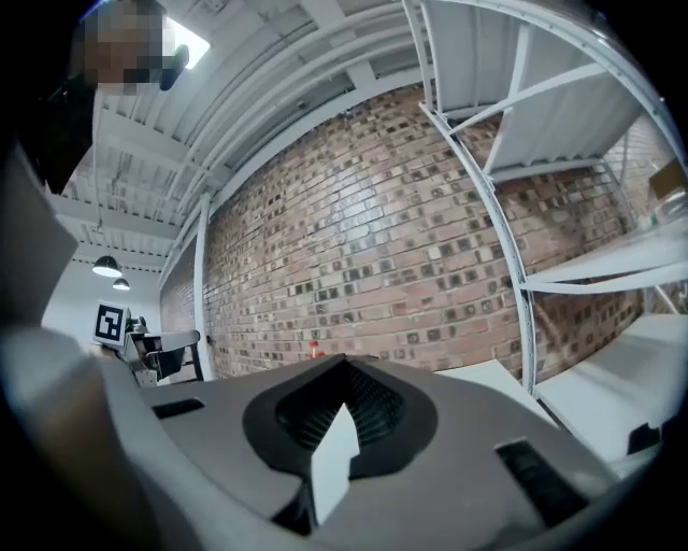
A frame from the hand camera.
Can you tell if the point at (306,186) is more than 80 in away from the camera? no
depth from camera for the point at (247,195) 50.3 in
How much further from the camera does the point at (252,339) appear to be than the point at (446,306)? 18.7 in
Depth reading at the point at (414,335)? 23.1 in
closer to camera: the point at (345,177) or the point at (416,345)? the point at (416,345)
I'd like to know the distance between the point at (416,345) and the point at (247,195). 66.3 in
